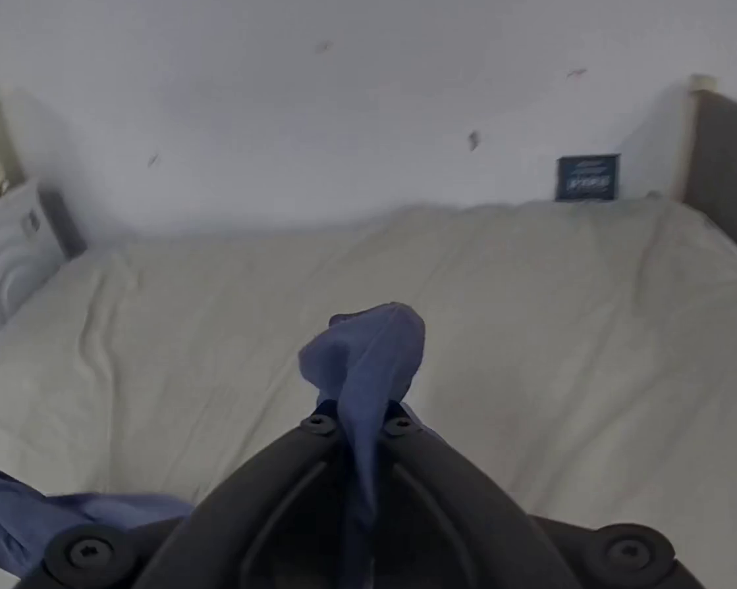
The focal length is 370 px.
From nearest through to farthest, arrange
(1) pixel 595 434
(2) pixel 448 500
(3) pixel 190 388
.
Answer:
1. (2) pixel 448 500
2. (1) pixel 595 434
3. (3) pixel 190 388

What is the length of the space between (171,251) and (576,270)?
1067 mm

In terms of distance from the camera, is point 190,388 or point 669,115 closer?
point 190,388

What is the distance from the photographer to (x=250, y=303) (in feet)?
2.49

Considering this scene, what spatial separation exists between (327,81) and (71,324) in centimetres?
92.2

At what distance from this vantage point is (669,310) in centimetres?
49.8

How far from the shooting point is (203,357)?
2.128 ft

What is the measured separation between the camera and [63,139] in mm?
1033

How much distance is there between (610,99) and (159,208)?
1.41 meters

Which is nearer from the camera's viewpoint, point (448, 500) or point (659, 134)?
point (448, 500)

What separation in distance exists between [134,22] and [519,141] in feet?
3.77

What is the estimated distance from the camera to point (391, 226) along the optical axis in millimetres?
907

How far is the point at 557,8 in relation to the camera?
604 millimetres

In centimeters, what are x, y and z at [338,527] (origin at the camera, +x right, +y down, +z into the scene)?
(-0.7, 6.3, 8.8)

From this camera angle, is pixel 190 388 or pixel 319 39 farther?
pixel 319 39

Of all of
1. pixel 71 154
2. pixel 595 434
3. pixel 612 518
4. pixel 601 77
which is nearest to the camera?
pixel 612 518

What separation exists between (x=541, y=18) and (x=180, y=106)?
1.00 m

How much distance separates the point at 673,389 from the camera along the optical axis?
0.40 metres

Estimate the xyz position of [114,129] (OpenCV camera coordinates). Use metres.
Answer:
(-0.858, -0.526, 0.978)

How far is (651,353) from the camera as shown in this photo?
1.490ft

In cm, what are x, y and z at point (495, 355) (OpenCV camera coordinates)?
(19.1, 9.6, 54.4)

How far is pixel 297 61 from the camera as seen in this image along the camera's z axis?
78.8cm

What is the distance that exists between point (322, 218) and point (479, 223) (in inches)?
17.75
